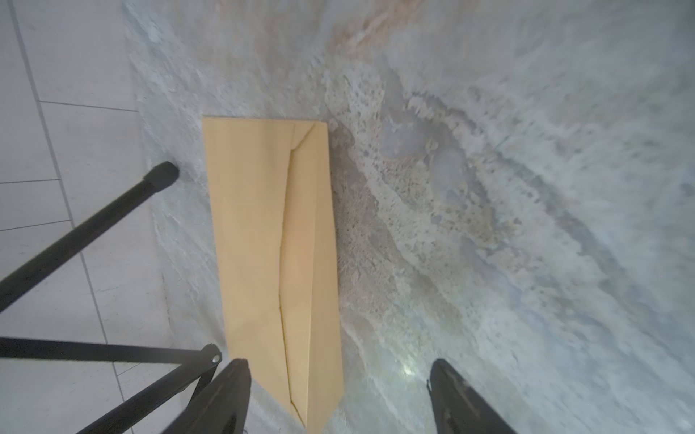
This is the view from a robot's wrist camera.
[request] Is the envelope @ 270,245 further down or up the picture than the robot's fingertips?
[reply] In the picture, the envelope @ 270,245 appears further up.
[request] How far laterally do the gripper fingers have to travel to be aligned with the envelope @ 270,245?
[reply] 0.047 metres to the left or so.
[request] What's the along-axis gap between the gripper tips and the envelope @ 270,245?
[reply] Roughly 0.083 metres.
